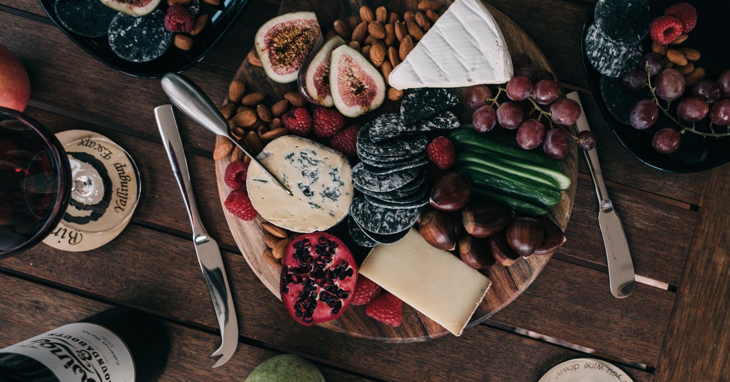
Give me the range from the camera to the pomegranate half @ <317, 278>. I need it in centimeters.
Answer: ~39.9 centimeters
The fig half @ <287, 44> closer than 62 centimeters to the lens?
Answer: yes
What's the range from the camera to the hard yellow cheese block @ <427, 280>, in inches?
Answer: ~16.3 inches
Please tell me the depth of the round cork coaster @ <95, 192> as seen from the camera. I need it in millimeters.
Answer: ~433 millimeters
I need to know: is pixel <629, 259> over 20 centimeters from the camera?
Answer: yes
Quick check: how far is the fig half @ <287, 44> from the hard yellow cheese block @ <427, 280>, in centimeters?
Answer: ~22.6 centimeters
